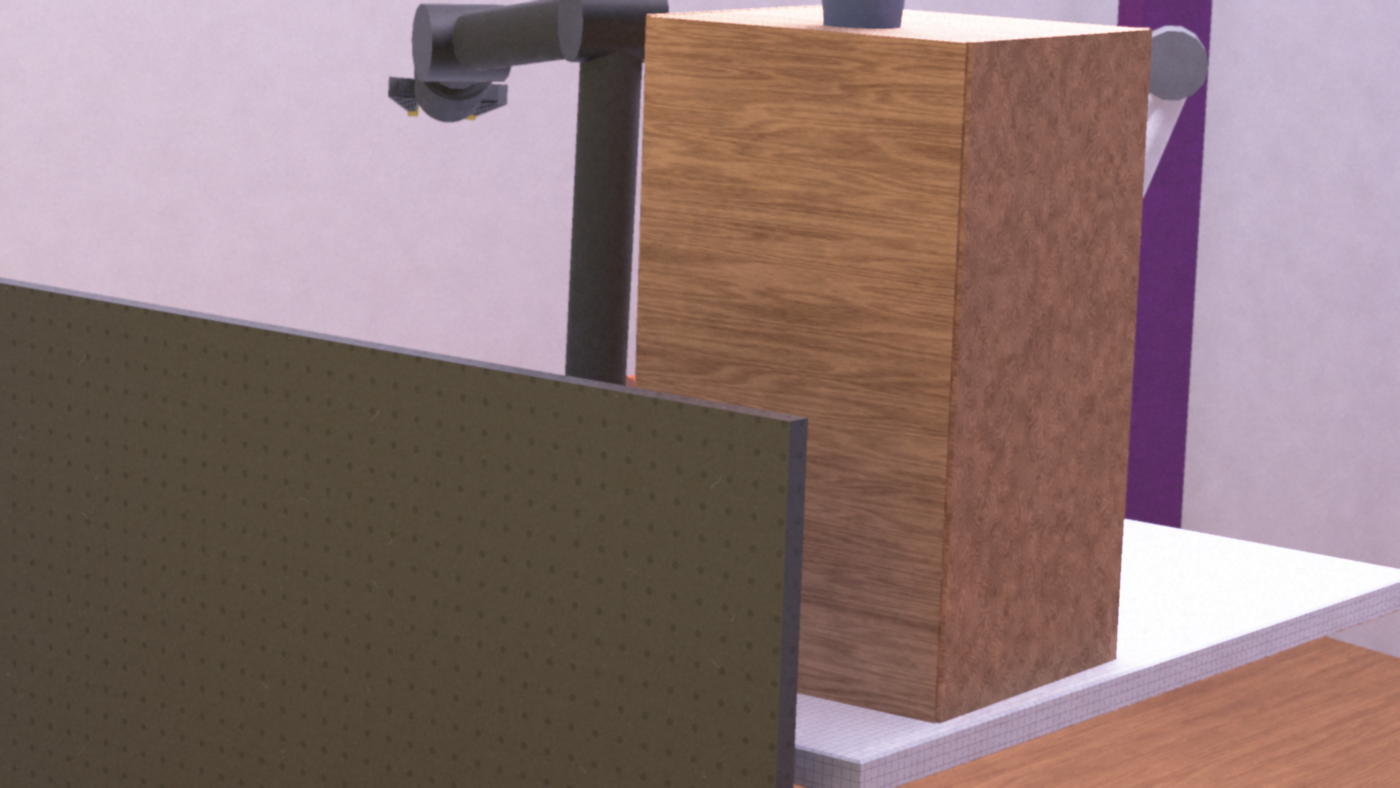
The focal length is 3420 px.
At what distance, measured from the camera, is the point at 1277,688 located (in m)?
5.93

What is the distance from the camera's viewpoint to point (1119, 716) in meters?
5.71

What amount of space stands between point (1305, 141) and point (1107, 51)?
148.37 inches

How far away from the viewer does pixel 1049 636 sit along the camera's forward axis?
8.632ft

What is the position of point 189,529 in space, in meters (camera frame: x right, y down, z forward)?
(-0.396, 0.105, 2.655)

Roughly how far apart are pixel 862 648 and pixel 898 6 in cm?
47.8

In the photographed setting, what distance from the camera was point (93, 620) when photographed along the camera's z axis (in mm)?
2738

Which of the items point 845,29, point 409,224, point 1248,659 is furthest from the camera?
point 409,224

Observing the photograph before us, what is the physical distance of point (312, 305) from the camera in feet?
19.06

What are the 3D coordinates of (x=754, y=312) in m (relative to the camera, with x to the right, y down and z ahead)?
(0.041, -0.061, 2.568)

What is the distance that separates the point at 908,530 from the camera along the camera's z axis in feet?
8.23

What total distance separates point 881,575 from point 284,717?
0.47 m

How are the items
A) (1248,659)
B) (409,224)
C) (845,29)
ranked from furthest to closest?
(409,224) → (1248,659) → (845,29)

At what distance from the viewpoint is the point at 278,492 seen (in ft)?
8.49

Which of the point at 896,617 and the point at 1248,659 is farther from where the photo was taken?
the point at 1248,659

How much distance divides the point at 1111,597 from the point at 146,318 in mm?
787

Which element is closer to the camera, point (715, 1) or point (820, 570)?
point (820, 570)

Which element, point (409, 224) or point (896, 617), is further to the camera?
point (409, 224)

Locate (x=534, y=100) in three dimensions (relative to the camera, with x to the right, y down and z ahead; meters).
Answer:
(-0.291, -0.516, 6.011)

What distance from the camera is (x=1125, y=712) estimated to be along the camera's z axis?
5740 mm

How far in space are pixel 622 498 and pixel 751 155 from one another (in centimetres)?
32.2

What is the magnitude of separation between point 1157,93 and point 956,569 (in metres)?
0.79

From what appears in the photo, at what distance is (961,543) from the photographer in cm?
250.8
